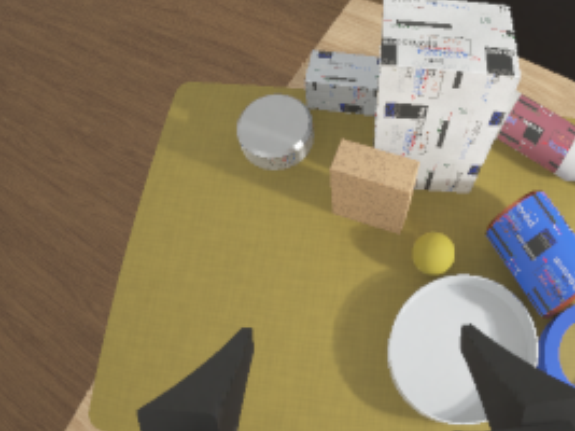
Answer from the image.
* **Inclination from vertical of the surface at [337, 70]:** 90 deg
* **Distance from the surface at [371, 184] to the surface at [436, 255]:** 9.6 centimeters
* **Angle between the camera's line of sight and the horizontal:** 66 deg
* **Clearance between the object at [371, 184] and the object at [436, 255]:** 2.0 centimeters
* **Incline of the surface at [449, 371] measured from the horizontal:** 0 deg
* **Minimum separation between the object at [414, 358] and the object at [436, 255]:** 0.7 centimeters
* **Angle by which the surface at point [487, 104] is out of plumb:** 0 deg
